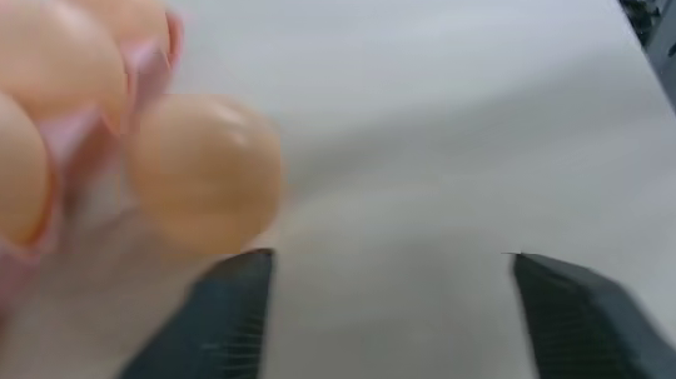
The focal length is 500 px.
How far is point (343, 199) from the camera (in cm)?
13.3
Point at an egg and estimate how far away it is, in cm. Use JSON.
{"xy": [205, 208], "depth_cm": 10.8}
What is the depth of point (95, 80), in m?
0.12
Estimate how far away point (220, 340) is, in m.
0.07
